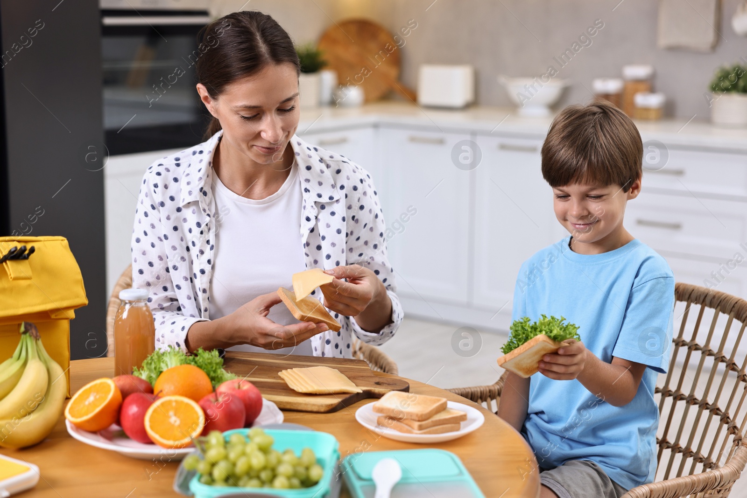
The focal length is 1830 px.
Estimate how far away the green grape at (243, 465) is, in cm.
237.4
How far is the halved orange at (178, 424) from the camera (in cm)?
251.2
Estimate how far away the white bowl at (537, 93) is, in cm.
590.9
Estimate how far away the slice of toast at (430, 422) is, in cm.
262.3
